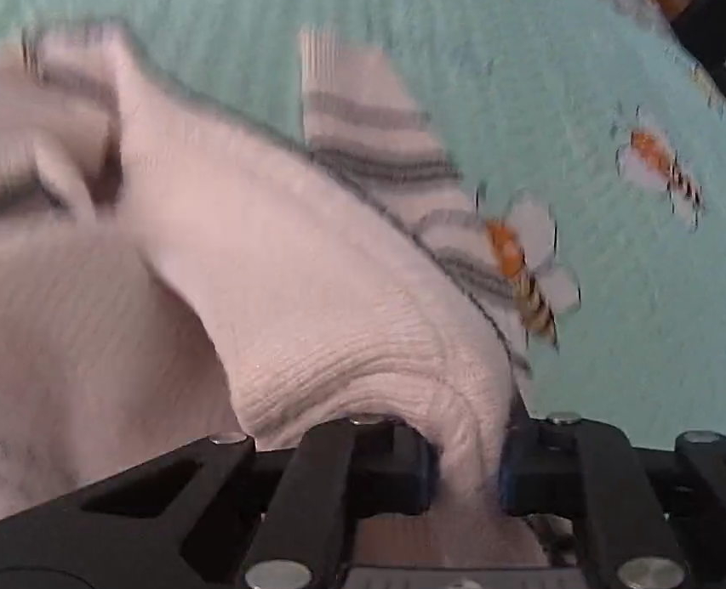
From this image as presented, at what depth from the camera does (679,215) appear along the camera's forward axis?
55.6cm

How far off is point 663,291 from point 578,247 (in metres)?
0.10

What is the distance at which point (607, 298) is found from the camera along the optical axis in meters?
0.42

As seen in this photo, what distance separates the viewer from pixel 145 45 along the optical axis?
1.093ft

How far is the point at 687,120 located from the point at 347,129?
0.57 m

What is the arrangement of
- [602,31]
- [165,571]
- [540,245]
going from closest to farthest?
[165,571] → [540,245] → [602,31]

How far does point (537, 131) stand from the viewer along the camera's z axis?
1.651 feet

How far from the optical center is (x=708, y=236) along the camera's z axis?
0.57 meters

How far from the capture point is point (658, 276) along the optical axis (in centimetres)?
47.5

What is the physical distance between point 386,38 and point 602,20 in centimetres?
49.0

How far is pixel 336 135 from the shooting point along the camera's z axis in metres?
0.37

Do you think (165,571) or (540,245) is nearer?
(165,571)

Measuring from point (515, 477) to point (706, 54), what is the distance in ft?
6.29

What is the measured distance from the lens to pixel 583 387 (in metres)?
0.36

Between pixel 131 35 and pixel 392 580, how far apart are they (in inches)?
13.74

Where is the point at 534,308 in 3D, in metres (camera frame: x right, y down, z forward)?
(0.104, 0.009, 0.377)

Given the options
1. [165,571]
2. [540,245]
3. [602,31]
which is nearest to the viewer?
[165,571]

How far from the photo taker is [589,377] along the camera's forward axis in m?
0.37

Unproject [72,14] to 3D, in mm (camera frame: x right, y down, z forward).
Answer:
(-175, -156, 315)

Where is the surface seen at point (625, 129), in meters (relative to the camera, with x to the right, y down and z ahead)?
(0.273, -0.172, 0.606)

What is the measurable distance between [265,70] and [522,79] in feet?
0.91
